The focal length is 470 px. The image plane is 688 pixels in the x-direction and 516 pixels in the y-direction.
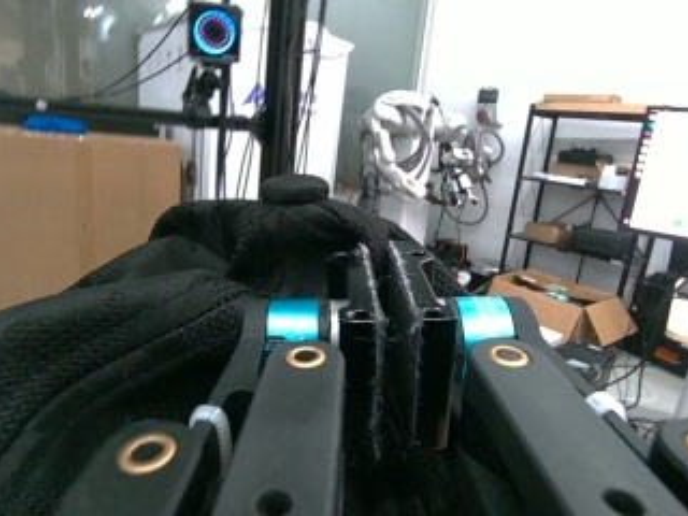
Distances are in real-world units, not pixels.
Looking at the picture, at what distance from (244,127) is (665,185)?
48.33 inches

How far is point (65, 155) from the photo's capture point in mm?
1602

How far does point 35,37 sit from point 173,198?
3.742 feet

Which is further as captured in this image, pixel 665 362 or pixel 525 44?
pixel 525 44

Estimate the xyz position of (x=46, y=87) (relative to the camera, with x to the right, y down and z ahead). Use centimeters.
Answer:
(-146.1, -83.9, 222.2)

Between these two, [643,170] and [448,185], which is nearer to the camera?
[643,170]

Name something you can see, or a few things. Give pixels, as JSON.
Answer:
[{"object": "black cap", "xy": [140, 355]}]

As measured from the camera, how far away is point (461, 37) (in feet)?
10.90

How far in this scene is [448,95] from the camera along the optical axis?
3.42m

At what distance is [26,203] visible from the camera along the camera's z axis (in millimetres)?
1585

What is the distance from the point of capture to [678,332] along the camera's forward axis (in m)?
1.07

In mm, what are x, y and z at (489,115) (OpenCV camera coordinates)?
(987, -976, 3217)

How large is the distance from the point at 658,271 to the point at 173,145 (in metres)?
2.54

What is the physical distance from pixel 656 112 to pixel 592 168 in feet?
4.75

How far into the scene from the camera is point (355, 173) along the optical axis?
3.18 meters

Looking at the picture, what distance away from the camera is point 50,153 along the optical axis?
1579mm

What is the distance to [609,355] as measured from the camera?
1.64 metres

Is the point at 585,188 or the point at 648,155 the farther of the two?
the point at 585,188
